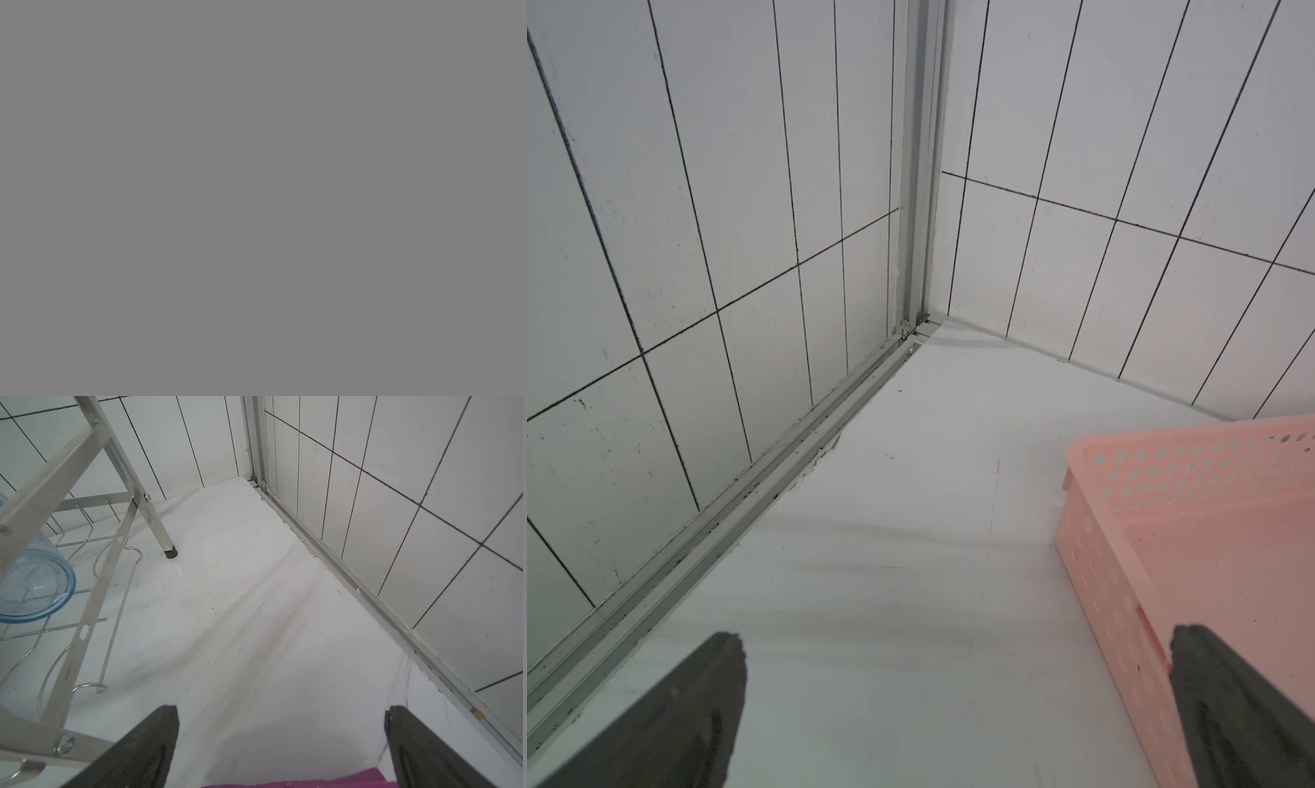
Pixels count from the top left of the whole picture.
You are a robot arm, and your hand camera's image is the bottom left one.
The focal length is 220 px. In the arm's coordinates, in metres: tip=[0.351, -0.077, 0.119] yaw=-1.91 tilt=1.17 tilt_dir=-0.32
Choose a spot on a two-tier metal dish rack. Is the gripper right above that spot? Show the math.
Two-tier metal dish rack: at (62, 481)
Spot straight below the gripper: (291, 752)
Offset right in the picture ≈ -0.140 m
Offset up in the picture ≈ 0.114 m
Picture right, in the arm's axes = (cos(yaw), sin(yaw)) = (cos(-1.91), sin(-1.91)) = (-0.333, -0.943)
Picture up, in the arm's axes = (-sin(yaw), cos(yaw)) = (0.943, -0.333)
Move = offset right × picture right + offset up × picture up = -0.140 × (-0.333, -0.943) + 0.114 × (0.943, -0.333) = (0.154, 0.094) m
New position = tip + move = (0.351, -0.077) + (0.154, 0.094) = (0.505, 0.017) m
Distance to move = √(0.154² + 0.094²) = 0.180 m
Lined up (within 0.02 m)? 0.180 ≥ 0.02, so no
